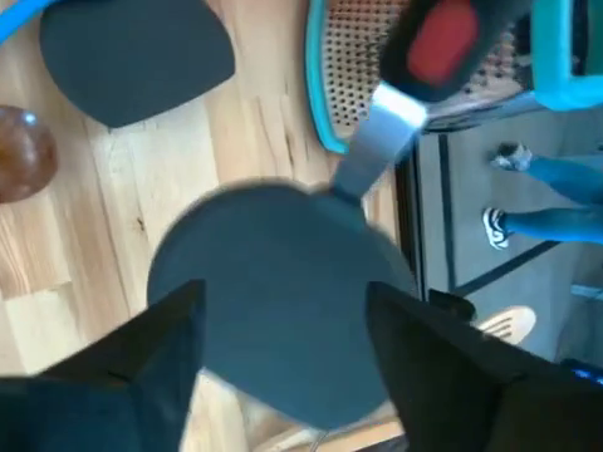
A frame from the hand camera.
### With the picture turned half a revolution, where would the gripper lie relative to the grater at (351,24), right or left?
right

### Would nudging the grater a little to the left in the camera's view make the gap between the grater and the gripper smaller or larger?
smaller

